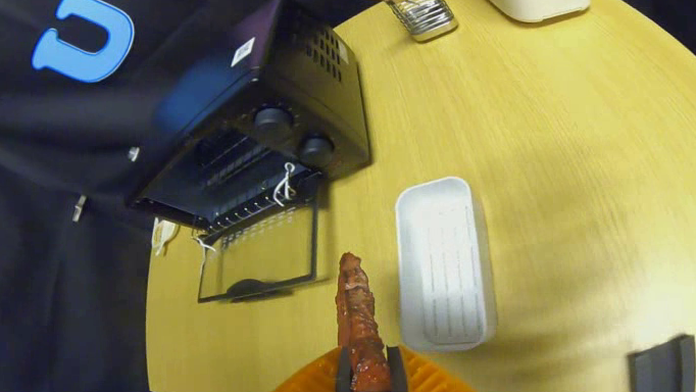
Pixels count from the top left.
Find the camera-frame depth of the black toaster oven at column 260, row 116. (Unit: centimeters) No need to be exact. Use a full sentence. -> The black toaster oven at column 260, row 116 is at a depth of 28 cm.
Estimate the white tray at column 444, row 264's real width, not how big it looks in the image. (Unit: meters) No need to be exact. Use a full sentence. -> The white tray at column 444, row 264 has a width of 0.08 m.
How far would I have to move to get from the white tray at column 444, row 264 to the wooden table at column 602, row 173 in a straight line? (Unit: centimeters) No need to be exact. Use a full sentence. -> The actual distance between the white tray at column 444, row 264 and the wooden table at column 602, row 173 is close to 18 cm.
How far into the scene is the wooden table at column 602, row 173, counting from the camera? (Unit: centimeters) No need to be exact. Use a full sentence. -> The wooden table at column 602, row 173 lies at roughly 25 cm from the camera.
